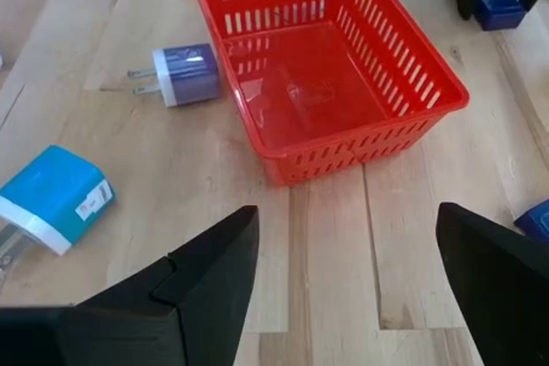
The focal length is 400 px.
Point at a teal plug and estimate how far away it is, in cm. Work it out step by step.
Pixel: (45, 201)
Endpoints: (8, 182), (72, 246)
Size in the image = sqrt((72 - 8)**2 + (246 - 182)**2) = 91 px
Real size ~ 3.9 cm
Distance = focal length * real size / size in the image = 400 * 3.9 / 91 = 17.1 cm
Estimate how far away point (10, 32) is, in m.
0.266
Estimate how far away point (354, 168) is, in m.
0.237
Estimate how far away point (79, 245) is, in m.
0.197
